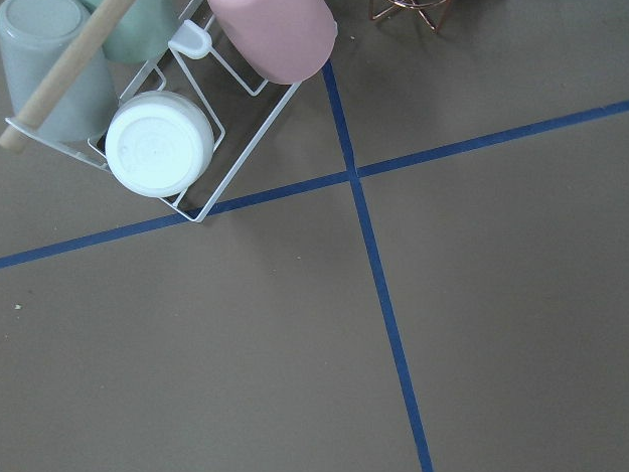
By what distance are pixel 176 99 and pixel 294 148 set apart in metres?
0.153

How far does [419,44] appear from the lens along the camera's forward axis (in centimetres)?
43.8

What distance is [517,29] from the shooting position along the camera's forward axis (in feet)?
1.419

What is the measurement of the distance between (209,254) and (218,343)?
8.4 cm

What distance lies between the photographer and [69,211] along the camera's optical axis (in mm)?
452

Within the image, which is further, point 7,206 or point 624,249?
point 7,206

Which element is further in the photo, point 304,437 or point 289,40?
point 304,437

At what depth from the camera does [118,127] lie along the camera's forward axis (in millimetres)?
277

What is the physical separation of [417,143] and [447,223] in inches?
3.13

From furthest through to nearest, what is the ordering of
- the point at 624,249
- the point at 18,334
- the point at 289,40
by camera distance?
the point at 18,334
the point at 624,249
the point at 289,40

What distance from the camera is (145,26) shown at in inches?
13.55

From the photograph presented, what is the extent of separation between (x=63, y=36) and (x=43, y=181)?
0.201m

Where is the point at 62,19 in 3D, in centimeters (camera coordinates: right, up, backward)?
(-16.3, 14.1, -30.5)

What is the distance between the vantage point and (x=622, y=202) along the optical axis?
417 mm

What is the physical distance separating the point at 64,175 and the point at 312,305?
270mm

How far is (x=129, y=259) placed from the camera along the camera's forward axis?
1.460 feet

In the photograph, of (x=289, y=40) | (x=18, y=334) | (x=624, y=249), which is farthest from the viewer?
(x=18, y=334)

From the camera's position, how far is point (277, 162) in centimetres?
44.1

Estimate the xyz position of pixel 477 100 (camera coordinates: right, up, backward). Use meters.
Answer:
(0.150, 0.125, -0.432)

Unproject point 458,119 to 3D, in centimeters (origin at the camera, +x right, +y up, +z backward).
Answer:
(13.3, 10.8, -43.2)

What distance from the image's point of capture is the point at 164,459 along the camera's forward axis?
0.432m

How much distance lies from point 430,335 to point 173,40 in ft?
1.029
